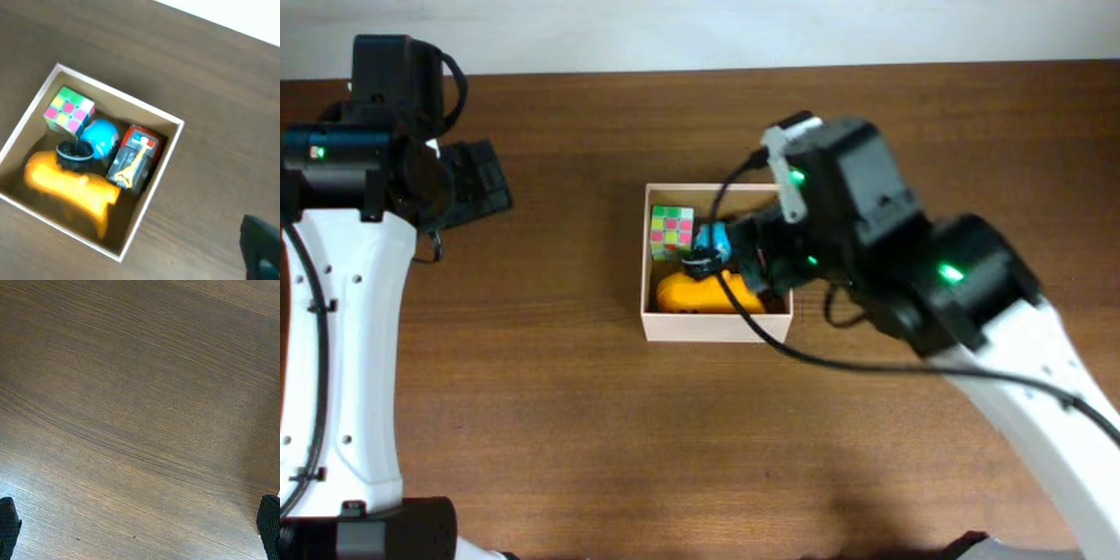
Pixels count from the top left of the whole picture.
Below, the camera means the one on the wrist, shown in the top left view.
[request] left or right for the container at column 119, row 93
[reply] right
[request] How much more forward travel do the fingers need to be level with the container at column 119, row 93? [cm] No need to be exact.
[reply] 27 cm
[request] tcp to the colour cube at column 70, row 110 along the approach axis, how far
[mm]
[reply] 288 mm
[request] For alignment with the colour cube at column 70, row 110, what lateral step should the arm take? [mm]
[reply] left 55 mm
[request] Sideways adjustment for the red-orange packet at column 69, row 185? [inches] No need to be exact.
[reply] left 2 in
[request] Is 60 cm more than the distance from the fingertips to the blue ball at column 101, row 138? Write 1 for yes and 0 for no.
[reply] 1
